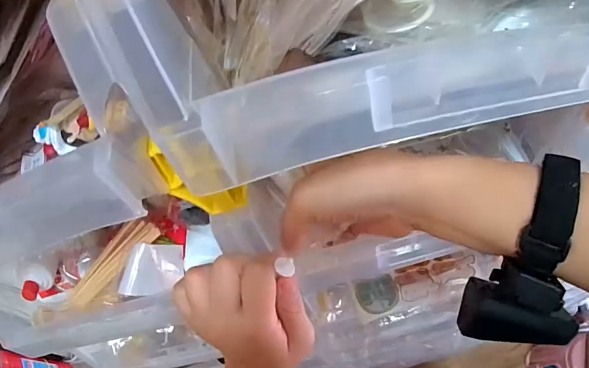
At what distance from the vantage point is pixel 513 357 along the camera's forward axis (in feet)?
3.62

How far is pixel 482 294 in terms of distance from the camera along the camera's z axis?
0.655 feet

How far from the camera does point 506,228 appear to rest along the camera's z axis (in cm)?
19.8

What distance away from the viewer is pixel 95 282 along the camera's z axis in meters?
0.33

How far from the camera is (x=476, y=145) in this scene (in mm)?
380

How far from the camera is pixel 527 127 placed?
36.2 cm
